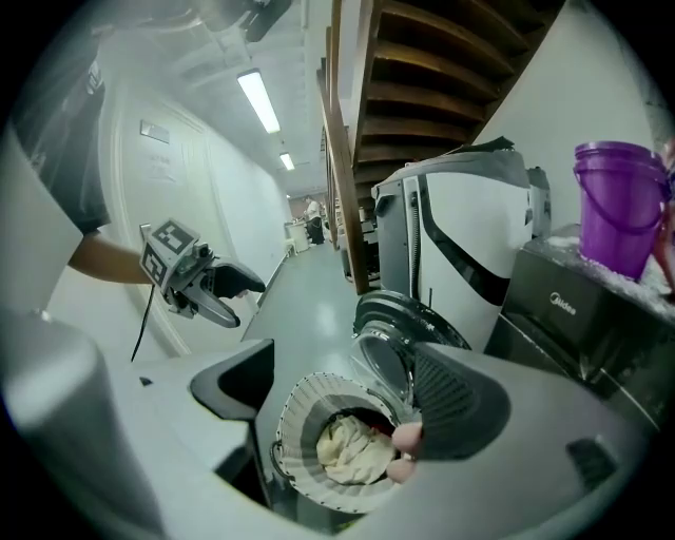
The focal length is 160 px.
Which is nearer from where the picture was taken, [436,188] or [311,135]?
[436,188]

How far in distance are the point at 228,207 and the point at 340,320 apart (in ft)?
5.929

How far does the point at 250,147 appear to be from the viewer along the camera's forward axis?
2.366 m

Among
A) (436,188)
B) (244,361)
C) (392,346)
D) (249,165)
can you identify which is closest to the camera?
(244,361)

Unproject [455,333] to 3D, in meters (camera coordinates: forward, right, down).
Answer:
(0.268, 0.226, 0.133)

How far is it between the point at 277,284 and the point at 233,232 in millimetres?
1110

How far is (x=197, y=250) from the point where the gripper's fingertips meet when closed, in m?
0.251

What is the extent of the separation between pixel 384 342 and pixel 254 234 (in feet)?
8.145

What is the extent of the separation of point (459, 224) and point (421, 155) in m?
1.349

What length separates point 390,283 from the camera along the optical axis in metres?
0.823

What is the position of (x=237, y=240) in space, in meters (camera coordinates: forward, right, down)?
(1.719, -1.285, -0.332)

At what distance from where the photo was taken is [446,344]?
26.5cm

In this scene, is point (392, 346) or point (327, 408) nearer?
point (392, 346)

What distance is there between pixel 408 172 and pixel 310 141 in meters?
3.554

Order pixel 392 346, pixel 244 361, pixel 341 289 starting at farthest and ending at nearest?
pixel 341 289
pixel 392 346
pixel 244 361

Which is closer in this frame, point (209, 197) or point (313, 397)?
point (313, 397)

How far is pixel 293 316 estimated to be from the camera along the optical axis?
1.585 metres

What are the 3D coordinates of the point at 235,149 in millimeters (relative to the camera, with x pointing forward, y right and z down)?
(1800, -1630, -1808)

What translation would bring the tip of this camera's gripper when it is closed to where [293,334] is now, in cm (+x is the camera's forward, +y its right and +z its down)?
(122.7, -43.7, 54.9)

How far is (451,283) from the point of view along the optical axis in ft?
1.560

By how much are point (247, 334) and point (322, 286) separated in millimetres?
1087

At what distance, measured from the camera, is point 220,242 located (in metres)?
1.337

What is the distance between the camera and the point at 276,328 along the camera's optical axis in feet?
4.744

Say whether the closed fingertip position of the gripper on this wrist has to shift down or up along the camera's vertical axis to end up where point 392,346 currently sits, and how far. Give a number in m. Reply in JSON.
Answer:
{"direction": "down", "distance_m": 0.140}

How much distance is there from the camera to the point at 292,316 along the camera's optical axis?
159.0 centimetres

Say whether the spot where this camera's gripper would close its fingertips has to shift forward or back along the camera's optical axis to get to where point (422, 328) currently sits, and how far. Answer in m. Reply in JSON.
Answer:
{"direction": "forward", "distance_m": 0.201}

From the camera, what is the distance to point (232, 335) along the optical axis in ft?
3.971
